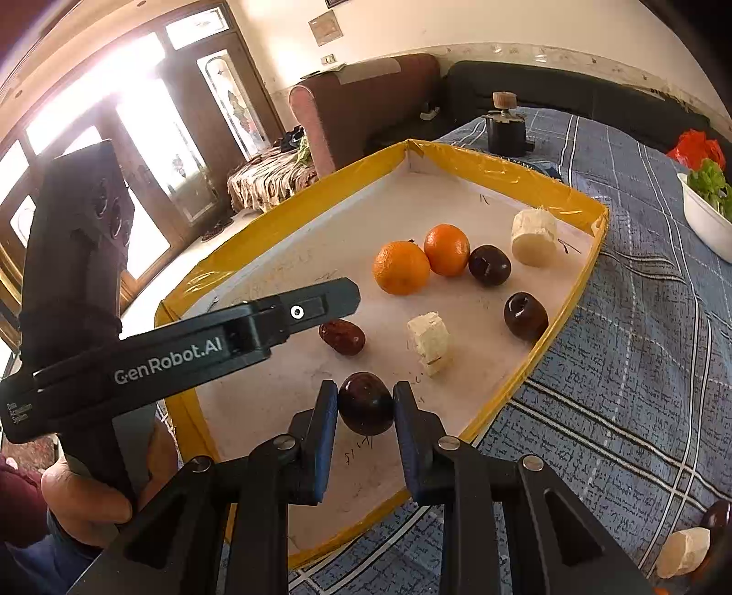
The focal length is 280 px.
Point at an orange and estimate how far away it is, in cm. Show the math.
Position in the image: (400, 267)
Opposite edges: (372, 267), (429, 267)
Size in the image = 429 - 372 = 57 px
Physical size: about 3.6 cm
Distance = focal length * physical size / size in the image = 280 * 3.6 / 57 = 17.7 cm
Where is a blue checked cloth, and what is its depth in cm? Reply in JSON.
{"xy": [590, 418], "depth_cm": 10.8}
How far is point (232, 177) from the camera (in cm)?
210.2
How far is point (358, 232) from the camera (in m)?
0.246
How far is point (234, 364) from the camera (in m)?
0.071
